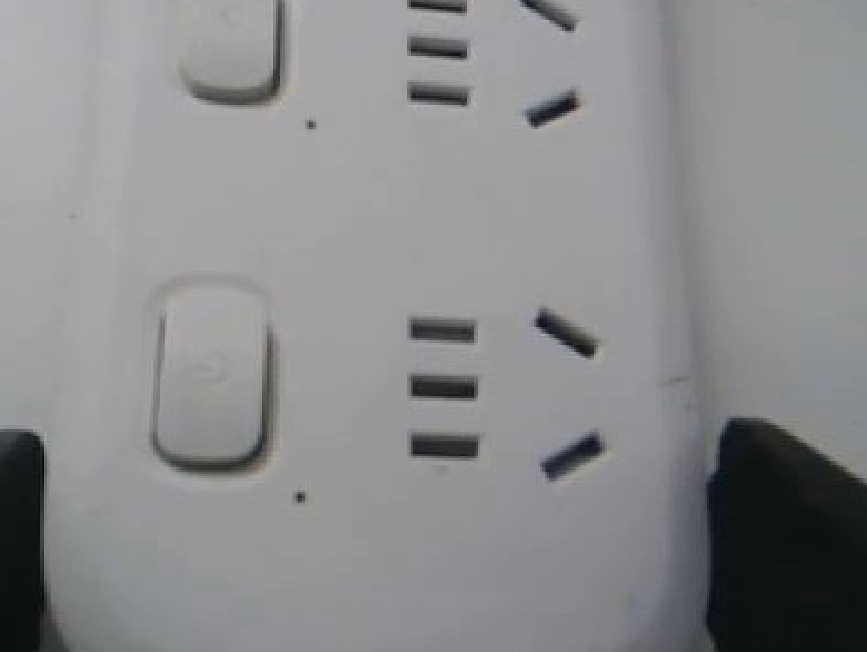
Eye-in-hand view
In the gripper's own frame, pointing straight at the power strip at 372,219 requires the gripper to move up.
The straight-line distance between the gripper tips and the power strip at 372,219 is 3.7 centimeters.
